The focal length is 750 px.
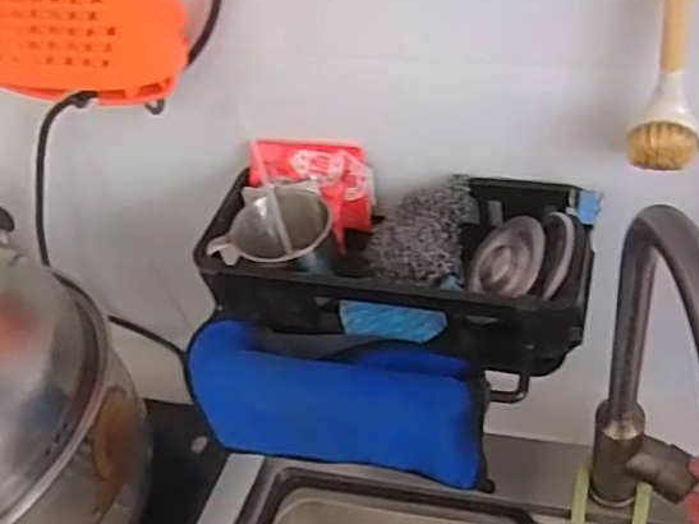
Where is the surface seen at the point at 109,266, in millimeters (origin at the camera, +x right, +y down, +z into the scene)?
(-241, 4, 847)

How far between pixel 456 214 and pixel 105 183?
1.226ft

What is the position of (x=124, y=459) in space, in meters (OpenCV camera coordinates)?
(-0.167, 0.153, 0.630)

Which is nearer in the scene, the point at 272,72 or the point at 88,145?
the point at 272,72

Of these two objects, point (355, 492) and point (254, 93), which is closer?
point (254, 93)

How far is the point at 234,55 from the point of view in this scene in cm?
55.5

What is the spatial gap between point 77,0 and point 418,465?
379 millimetres

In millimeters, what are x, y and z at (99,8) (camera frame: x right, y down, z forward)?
(-146, -153, 487)

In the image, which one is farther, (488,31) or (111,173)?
(111,173)

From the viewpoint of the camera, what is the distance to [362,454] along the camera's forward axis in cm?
57.3

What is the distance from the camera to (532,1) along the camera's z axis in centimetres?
44.8

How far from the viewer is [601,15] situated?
1.422 feet

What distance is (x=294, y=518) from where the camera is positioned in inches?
29.27

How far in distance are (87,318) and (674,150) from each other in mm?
448

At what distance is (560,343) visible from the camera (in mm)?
513

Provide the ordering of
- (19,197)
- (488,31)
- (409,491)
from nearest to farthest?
(488,31) < (409,491) < (19,197)

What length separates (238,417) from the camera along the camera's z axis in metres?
0.574

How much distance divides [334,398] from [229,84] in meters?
0.239

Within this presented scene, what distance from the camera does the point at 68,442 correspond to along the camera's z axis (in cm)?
55.8

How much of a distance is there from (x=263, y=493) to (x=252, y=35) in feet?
1.404

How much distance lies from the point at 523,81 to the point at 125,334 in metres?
0.530

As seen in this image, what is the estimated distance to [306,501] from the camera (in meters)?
0.748

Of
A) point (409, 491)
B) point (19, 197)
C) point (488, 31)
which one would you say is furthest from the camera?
point (19, 197)
